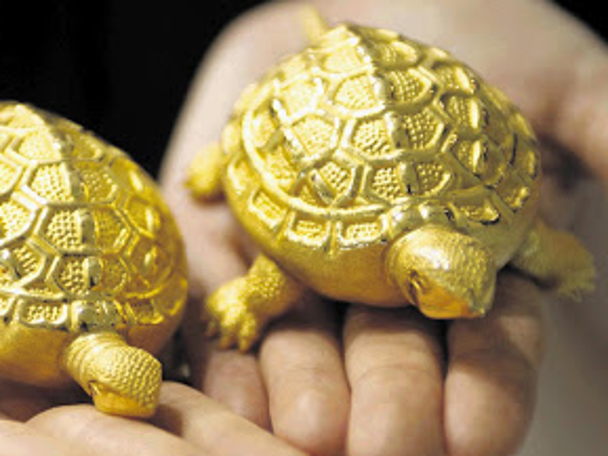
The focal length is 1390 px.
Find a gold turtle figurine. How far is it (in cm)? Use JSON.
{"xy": [377, 183], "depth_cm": 24.5}
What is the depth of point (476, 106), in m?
0.256
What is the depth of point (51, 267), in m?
0.236
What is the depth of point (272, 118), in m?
0.262
